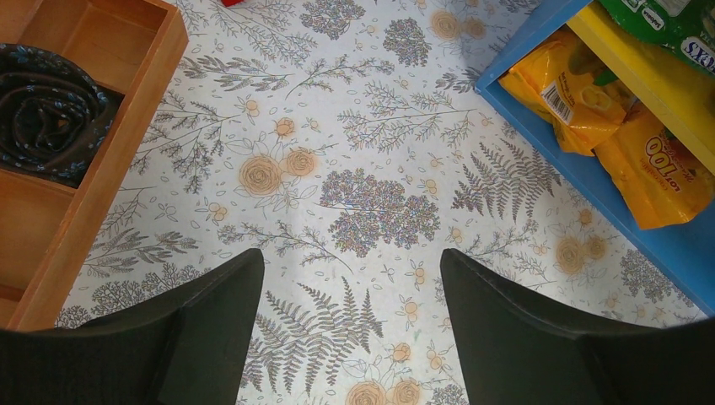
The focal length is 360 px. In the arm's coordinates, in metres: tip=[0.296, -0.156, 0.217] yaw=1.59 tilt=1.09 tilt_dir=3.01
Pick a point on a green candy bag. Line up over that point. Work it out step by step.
Green candy bag: at (669, 23)
Spot straight below the gripper: (296, 266)
Offset right in the image: about 0.279 m
Offset up in the image: about 0.197 m
Image right, in the arm's axes = (cos(yaw), sin(yaw)) = (cos(1.59), sin(1.59)) = (-0.019, 1.000)
Image up, in the arm's axes = (-sin(yaw), cos(yaw)) = (-1.000, -0.019)
Move = offset right * image right + offset up * image up = 0.279 * (-0.019, 1.000) + 0.197 * (-1.000, -0.019) = (-0.202, 0.275) m
New position = tip + move = (0.296, -0.156) + (-0.202, 0.275) = (0.094, 0.119) m
Distance to move = sqrt((-0.202)^2 + 0.275^2) = 0.341 m
Lined up to begin with (within 0.02 m)? 0.341 >= 0.02, so no
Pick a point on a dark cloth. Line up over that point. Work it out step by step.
Dark cloth: at (58, 110)
Spot straight below the gripper: (296, 266)
Offset right in the image: about -0.194 m
Offset up in the image: about 0.116 m
Image right, in the arm's axes = (cos(yaw), sin(yaw)) = (cos(1.59), sin(1.59)) = (-0.019, 1.000)
Image up, in the arm's axes = (-sin(yaw), cos(yaw)) = (-1.000, -0.019)
Move = offset right * image right + offset up * image up = -0.194 * (-0.019, 1.000) + 0.116 * (-1.000, -0.019) = (-0.112, -0.196) m
New position = tip + move = (0.296, -0.156) + (-0.112, -0.196) = (0.184, -0.352) m
Distance to move = sqrt((-0.112)^2 + (-0.196)^2) = 0.226 m
Lined up to begin with (within 0.02 m)? 0.226 >= 0.02, so no
